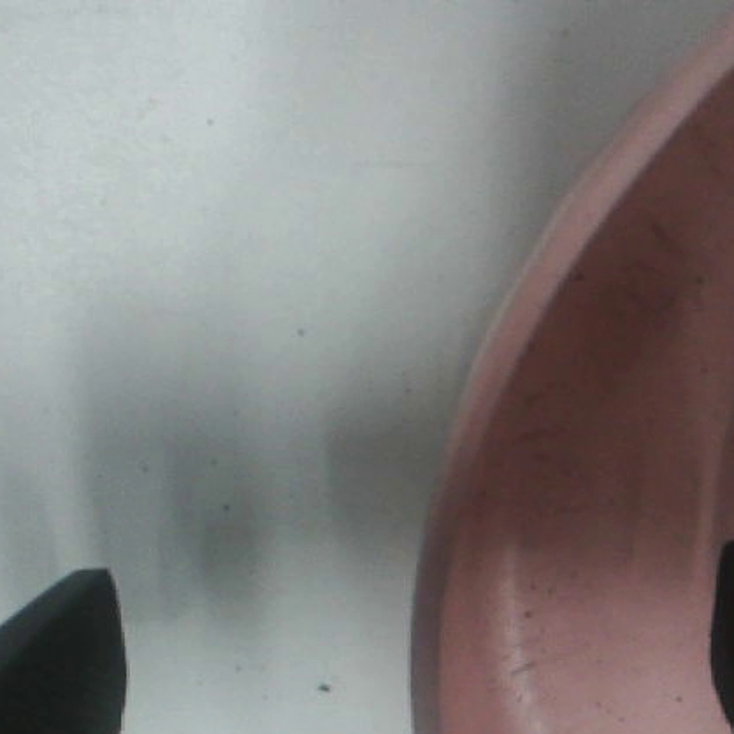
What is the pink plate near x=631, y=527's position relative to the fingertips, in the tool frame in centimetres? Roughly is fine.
3 to the right / 1 up / 1 forward
